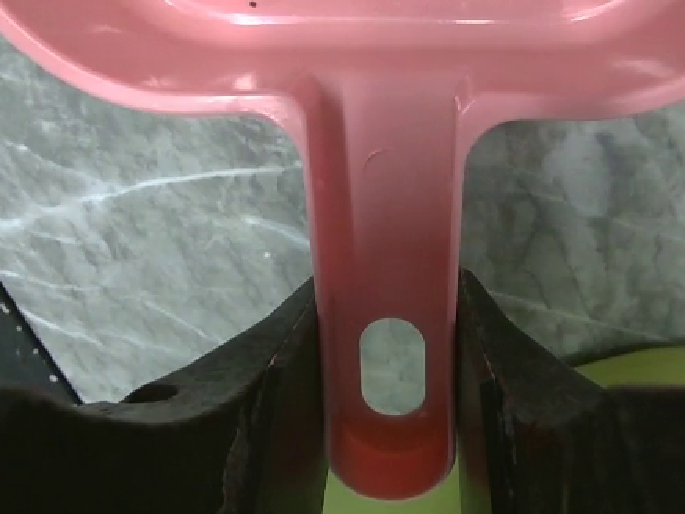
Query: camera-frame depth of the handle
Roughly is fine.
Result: That's 107 millimeters.
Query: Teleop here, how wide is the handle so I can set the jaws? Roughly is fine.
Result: Just about 26 millimeters.
